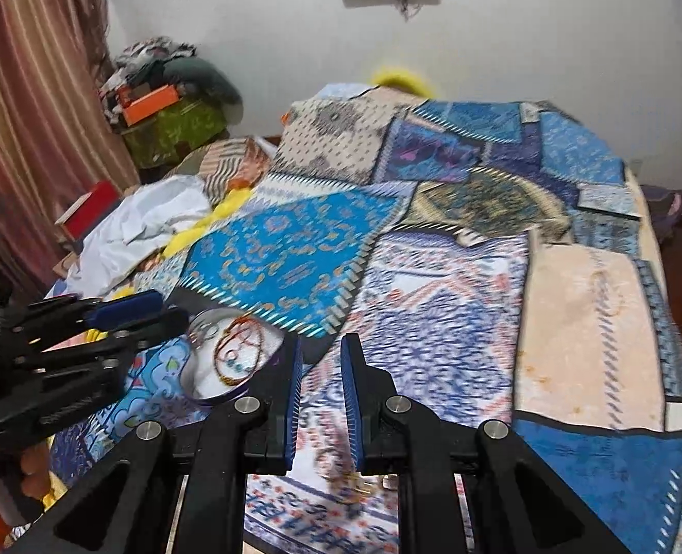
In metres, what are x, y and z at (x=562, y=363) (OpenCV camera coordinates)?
(0.180, 0.070, 0.204)

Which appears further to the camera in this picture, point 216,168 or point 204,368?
point 216,168

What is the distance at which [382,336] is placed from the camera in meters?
0.244

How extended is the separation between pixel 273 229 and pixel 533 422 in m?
0.346

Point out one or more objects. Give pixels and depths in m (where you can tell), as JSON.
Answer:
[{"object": "small ring", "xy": [199, 332]}, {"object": "bed", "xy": [584, 338], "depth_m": 0.218}]

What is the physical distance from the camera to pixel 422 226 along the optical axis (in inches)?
13.90

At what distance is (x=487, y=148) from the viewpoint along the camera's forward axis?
576mm

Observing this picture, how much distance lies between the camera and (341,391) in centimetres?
20.7

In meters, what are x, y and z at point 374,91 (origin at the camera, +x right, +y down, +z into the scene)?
(0.092, -0.461, 0.697)

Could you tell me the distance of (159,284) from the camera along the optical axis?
0.372 metres

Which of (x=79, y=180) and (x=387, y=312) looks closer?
(x=387, y=312)

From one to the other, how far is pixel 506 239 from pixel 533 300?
0.070 metres

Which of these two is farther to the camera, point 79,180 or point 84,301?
point 79,180

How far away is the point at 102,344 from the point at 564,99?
63.19 inches

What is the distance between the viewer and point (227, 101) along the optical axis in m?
1.506

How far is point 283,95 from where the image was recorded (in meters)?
1.452

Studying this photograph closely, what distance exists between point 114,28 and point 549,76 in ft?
8.265

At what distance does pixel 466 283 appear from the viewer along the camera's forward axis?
0.814ft
